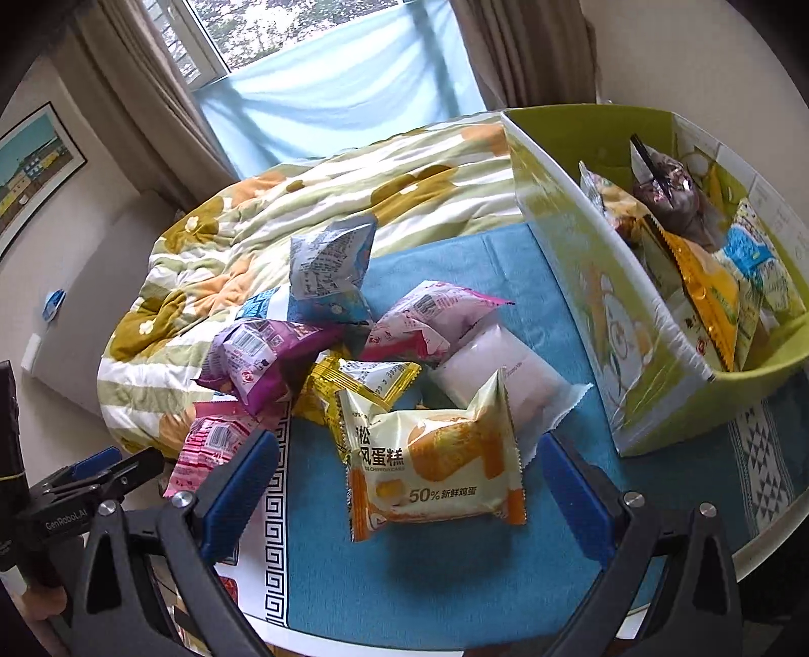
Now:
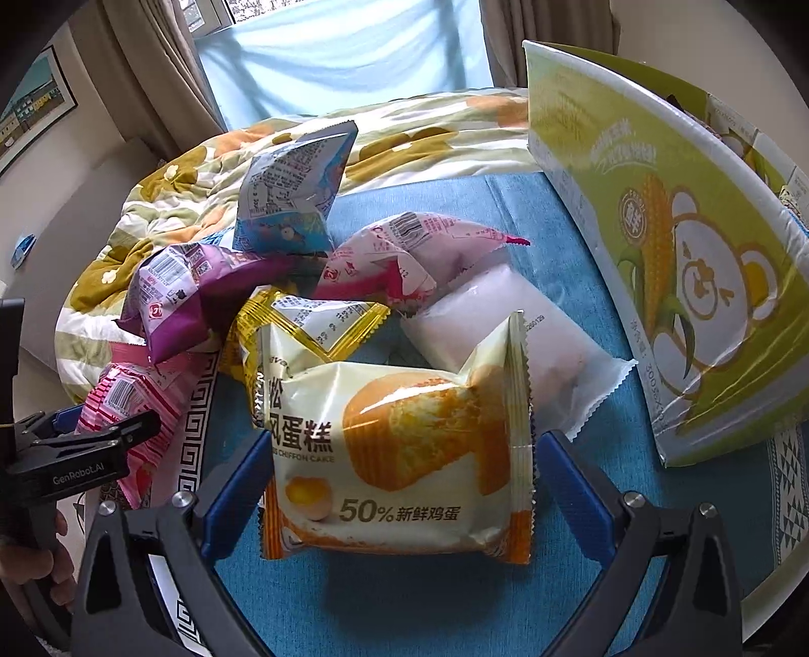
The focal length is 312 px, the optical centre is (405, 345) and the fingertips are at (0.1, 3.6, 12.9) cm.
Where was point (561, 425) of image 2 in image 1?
[537, 433]
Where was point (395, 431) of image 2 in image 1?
[437, 448]
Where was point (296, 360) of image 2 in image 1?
[369, 412]
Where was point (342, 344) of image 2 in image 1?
[392, 392]
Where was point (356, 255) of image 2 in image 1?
[392, 328]
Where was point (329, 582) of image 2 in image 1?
[392, 550]
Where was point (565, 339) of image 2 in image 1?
[537, 376]
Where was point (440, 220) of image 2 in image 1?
[448, 299]
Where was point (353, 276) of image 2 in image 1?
[390, 340]
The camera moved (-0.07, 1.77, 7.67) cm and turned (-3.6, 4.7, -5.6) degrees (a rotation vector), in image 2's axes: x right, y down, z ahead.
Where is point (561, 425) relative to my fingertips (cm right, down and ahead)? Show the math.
Match in image 1: (537, 433)
Lens distortion: large, but it mostly cancels out here
With the camera's turn undone = (537, 433) rotated by (3.6, -4.7, 5.6) degrees = (498, 421)
Shift in x = 498 - 561 = -63 px
Pixels from centre = 498 - 405 = 93 px
Depth = (focal length · move right - pixels from centre · move ahead) / shift = (312 · (-0.07) - 93 · 7.67) / (-63) = (-21.84 - 713.31) / (-63) = -735.15 / (-63) = 11.7 cm
Right of the camera ≈ 6.6 cm
Down from the camera ≈ 3.4 cm
Offset = (right, down, depth) - fingertips = (6.6, 3.4, 11.7) - (0.1, 3.6, 12.9) = (6.5, -0.2, -1.2) cm
Is that point where the fingertips would close? no
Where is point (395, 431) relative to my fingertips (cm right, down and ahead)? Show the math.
Match in image 1: (437, 448)
Lens distortion: small
With the camera's turn undone = (437, 448) rotated by (3.6, -4.7, 5.6) degrees = (402, 428)
Shift in x = 402 - 395 = 7 px, too small to triangulate
Depth by eye ≈ 9.1 cm
Right of the camera = (x - centre x) · depth / focal length = (395 - 405) · 9.1 / 312 = -0.3 cm
Down from the camera = (y - centre y) · depth / focal length = (431 - 345) · 9.1 / 312 = 2.5 cm
Offset = (right, down, depth) - fingertips = (-0.3, 2.5, 9.1) - (0.1, 3.6, 12.9) = (-0.4, -1.1, -3.8) cm
Is that point where the fingertips would close? no
